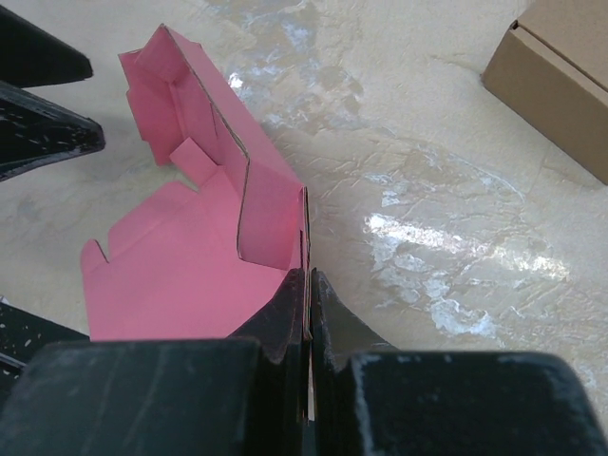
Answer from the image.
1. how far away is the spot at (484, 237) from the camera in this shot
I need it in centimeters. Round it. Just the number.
21
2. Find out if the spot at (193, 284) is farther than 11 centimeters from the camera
yes
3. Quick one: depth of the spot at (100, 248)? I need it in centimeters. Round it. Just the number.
26
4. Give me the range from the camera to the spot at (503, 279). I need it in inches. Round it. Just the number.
8
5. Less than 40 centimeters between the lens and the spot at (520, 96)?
yes
